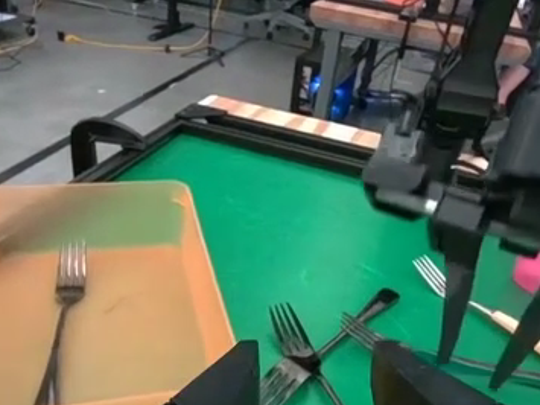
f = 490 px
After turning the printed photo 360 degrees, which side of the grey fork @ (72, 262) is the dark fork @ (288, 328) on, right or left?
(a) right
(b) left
(a)
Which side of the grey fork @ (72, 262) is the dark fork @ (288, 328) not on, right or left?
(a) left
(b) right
(a)
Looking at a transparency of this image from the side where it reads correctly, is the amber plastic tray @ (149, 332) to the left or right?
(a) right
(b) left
(b)
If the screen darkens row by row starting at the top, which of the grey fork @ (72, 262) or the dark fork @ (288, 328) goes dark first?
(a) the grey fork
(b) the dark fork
(a)
